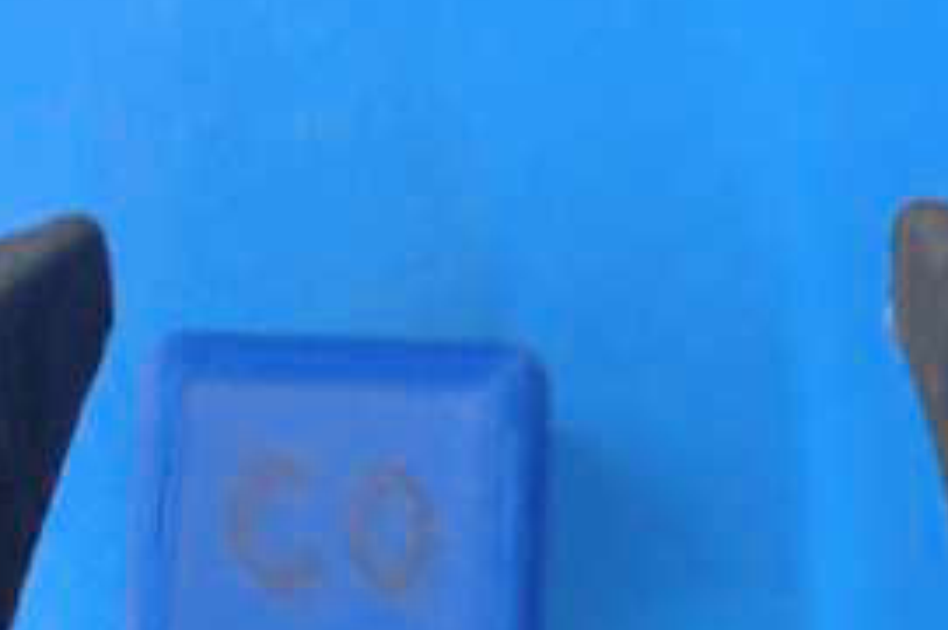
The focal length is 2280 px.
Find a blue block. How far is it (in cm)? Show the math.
Position in the image: (337, 533)
Edge pixels: (137, 531), (539, 548)
Size in pixels = √((539 - 137)² + (548 - 531)²) = 402 px
True size ≈ 3.9 cm
Distance from the camera = focal length · true size / size in pixels = 2280 · 3.9 / 402 = 22.1 cm
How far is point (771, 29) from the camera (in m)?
0.276
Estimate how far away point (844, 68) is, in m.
0.275
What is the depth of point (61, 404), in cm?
15.1
